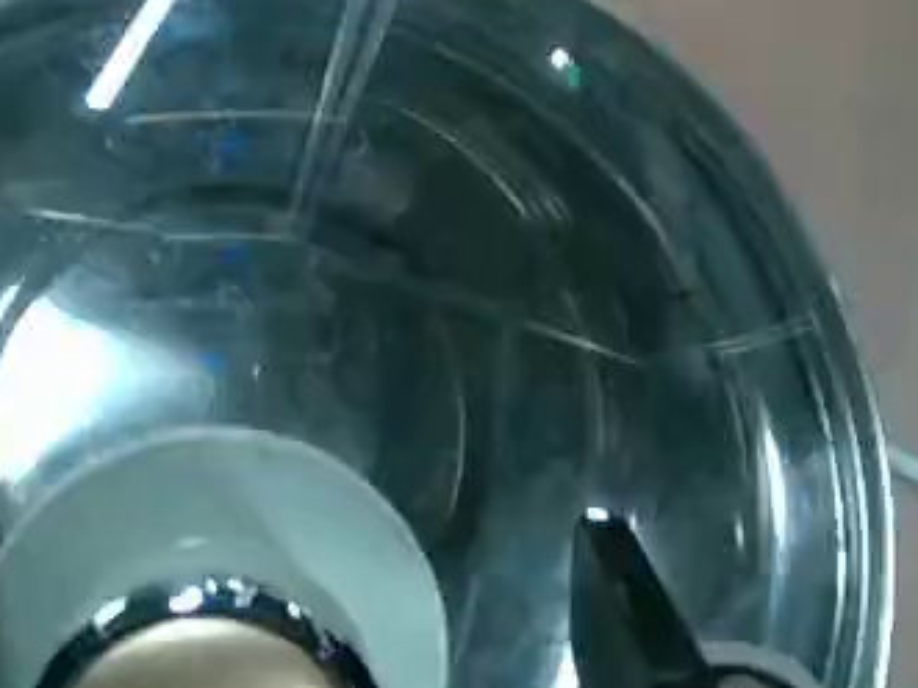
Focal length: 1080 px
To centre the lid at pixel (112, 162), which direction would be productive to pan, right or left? left
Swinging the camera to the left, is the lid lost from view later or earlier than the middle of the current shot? later
